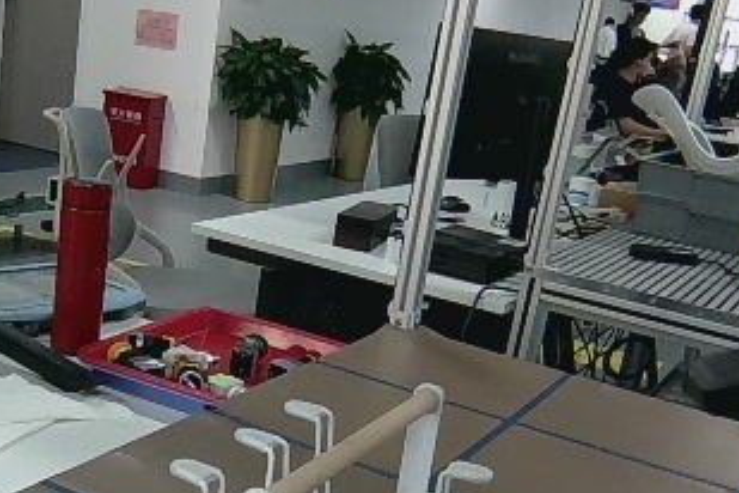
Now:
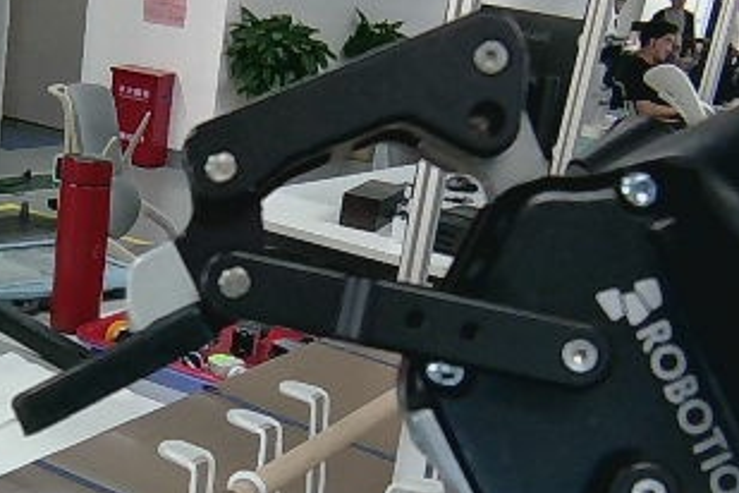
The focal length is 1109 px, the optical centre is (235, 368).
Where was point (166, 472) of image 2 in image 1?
[176, 491]
